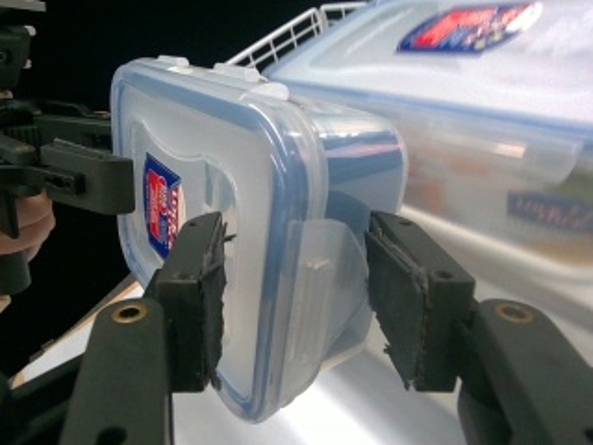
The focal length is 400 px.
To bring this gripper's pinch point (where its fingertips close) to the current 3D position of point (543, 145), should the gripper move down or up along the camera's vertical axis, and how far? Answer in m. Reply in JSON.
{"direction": "up", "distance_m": 0.032}

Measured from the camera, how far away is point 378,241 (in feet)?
0.312

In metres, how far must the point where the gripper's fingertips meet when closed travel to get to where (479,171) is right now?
0.085

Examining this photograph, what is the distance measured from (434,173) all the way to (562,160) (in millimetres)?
51

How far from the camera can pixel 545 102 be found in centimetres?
13.7

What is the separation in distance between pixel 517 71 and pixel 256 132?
0.378ft

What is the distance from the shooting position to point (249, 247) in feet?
0.313

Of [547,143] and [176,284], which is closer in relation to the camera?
[176,284]

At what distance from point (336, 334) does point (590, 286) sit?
10.7 cm

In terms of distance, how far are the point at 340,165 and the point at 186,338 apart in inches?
2.02

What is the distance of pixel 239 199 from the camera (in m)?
0.098

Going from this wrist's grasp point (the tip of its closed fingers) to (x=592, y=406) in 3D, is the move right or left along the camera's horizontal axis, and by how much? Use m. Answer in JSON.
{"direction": "right", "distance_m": 0.038}

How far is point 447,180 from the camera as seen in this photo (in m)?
0.171

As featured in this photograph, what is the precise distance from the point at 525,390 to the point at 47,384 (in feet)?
0.225

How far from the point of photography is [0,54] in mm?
205

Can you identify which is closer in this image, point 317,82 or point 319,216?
point 319,216

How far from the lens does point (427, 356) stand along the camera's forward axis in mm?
77

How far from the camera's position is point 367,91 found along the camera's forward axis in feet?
0.589

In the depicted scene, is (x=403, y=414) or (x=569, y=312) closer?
(x=569, y=312)

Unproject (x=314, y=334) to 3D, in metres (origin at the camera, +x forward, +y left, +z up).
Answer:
(0.102, -0.004, -0.028)

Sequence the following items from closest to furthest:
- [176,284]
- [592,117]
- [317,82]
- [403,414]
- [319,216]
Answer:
[176,284], [319,216], [592,117], [317,82], [403,414]

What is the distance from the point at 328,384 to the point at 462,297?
0.329 metres

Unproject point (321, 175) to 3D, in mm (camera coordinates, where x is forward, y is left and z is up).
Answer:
(88, -5, 10)

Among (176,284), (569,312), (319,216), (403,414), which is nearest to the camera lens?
(176,284)

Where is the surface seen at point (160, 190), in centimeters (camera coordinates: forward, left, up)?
(16.8, 5.9, 1.4)

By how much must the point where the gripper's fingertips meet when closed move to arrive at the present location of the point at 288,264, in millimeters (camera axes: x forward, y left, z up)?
(-24, 1, -1)

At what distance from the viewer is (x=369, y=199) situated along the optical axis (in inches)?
4.10
